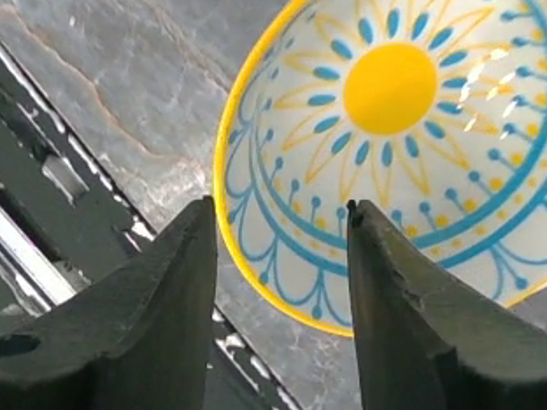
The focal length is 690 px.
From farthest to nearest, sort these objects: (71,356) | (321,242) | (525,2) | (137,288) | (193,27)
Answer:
1. (193,27)
2. (321,242)
3. (525,2)
4. (137,288)
5. (71,356)

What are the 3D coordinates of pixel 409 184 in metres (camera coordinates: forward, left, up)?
(0.222, -0.044, 0.007)

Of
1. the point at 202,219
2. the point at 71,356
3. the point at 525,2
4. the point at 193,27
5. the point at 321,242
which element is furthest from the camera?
the point at 193,27

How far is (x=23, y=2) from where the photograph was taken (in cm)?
25.3

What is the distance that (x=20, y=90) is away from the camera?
26.9 cm

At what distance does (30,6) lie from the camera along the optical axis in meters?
0.25

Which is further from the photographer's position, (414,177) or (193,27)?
(193,27)

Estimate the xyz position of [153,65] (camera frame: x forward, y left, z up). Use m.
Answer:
(0.259, 0.046, 0.053)

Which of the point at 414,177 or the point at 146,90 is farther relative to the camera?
the point at 146,90

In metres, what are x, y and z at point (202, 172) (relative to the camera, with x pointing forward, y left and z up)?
(0.277, 0.029, 0.013)

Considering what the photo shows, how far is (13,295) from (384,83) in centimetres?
19.4

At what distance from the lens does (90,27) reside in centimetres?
25.5

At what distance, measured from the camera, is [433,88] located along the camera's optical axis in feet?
0.70

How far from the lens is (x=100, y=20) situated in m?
0.25

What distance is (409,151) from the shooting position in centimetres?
22.0

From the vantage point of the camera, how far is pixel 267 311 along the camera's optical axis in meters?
0.30

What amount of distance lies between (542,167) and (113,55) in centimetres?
16.0

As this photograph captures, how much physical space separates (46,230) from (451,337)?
0.810 feet

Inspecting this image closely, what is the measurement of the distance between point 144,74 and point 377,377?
0.19 m

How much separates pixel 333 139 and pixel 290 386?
147 mm

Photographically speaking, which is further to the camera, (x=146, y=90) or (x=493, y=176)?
(x=146, y=90)

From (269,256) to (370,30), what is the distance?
0.241ft

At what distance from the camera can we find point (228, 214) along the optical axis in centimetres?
18.0
